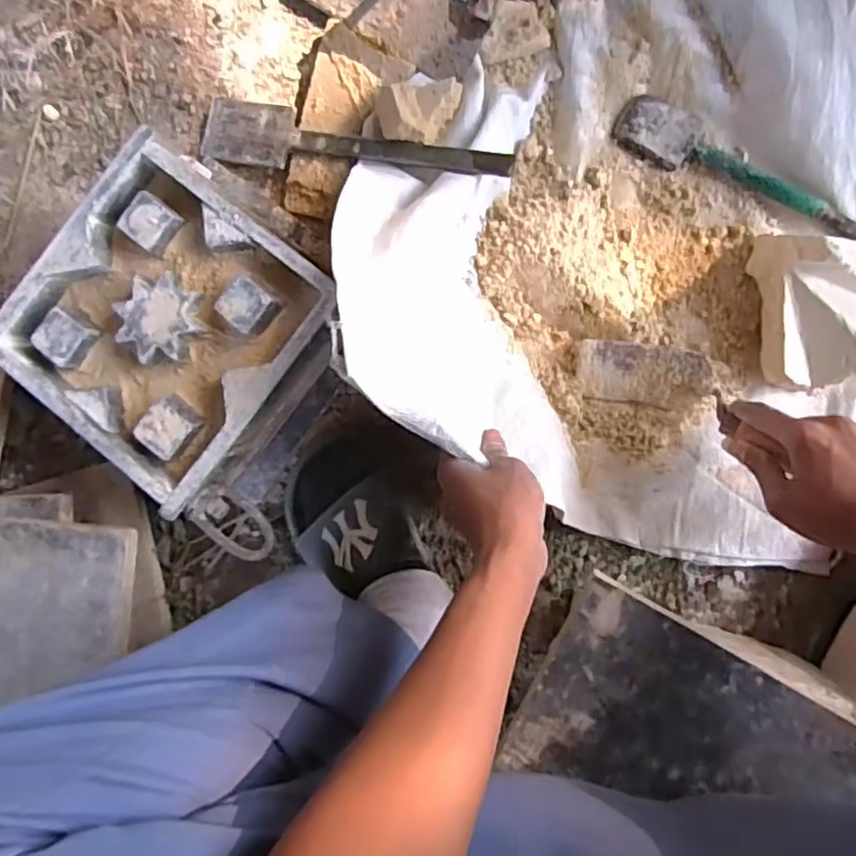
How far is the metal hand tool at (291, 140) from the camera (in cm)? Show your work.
Opposite edges: (204, 128), (513, 168)
Physical size across the view ≈ 30.2 cm
Size in pixels = sqrt((513 - 204)^2 + (168 - 128)^2) = 312 px
Focal length ≈ 640 px
Distance = focal length * physical size / size in pixels = 640 * 30.2 / 312 = 61.9 cm
